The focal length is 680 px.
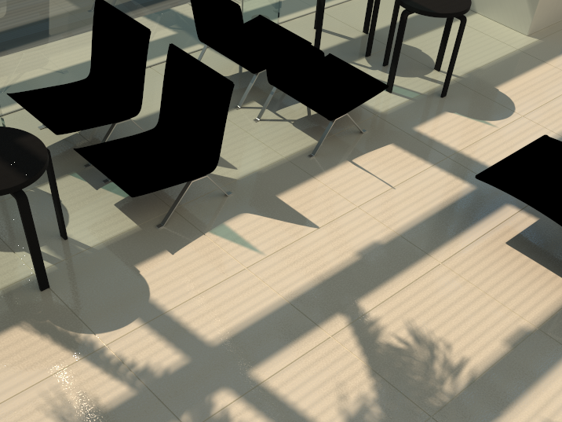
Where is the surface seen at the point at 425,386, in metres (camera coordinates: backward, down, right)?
(-4.02, 1.04, 0.87)

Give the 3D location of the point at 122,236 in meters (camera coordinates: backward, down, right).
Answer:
(-4.91, 0.18, -1.12)

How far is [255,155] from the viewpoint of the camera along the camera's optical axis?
5851 mm

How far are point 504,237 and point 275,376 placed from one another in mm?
2253

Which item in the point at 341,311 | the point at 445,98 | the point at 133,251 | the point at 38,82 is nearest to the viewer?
the point at 341,311

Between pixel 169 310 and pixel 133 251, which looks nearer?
pixel 169 310

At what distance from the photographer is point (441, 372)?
162 inches

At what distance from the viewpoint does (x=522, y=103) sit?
691 cm

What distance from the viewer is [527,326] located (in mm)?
4497

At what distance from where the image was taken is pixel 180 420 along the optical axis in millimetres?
3686

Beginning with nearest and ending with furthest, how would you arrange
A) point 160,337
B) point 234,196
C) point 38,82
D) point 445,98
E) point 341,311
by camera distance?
point 160,337 < point 341,311 < point 234,196 < point 38,82 < point 445,98

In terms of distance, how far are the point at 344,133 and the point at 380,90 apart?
0.45 meters

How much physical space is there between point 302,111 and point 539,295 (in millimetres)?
2746

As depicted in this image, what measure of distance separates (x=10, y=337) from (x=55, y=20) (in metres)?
2.96

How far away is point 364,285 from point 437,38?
161 inches

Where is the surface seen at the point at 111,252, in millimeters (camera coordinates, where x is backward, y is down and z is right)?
(-4762, 283, -1163)

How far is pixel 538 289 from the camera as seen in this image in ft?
15.7

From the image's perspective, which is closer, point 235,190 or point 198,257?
point 198,257

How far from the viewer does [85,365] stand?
3.95 metres

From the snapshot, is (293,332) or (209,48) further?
(209,48)

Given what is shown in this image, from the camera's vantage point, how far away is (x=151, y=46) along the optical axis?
6.79 metres

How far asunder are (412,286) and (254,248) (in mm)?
1136

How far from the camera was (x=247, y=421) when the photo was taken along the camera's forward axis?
371cm
